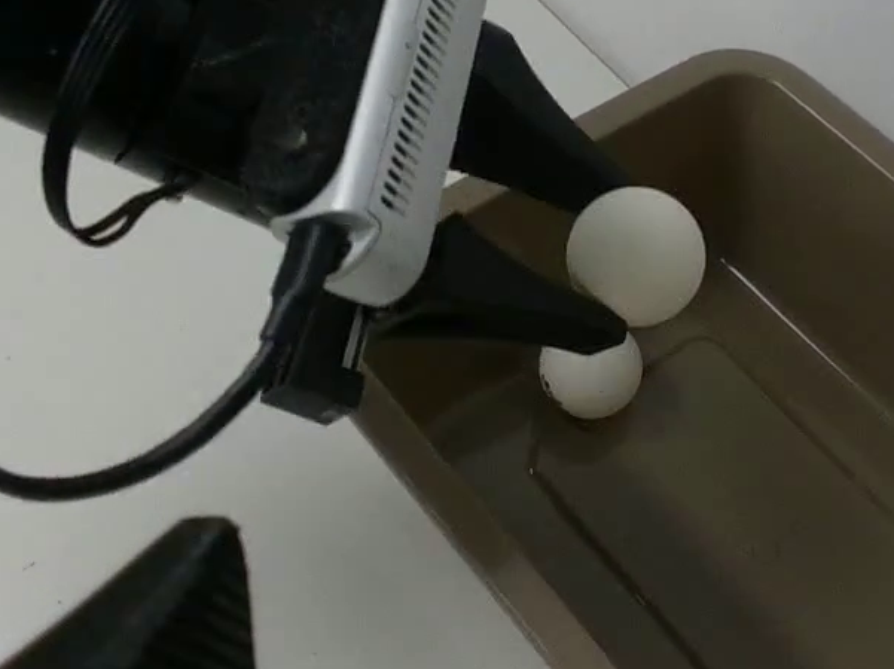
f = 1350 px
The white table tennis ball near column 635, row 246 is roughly 4.0 cm across.
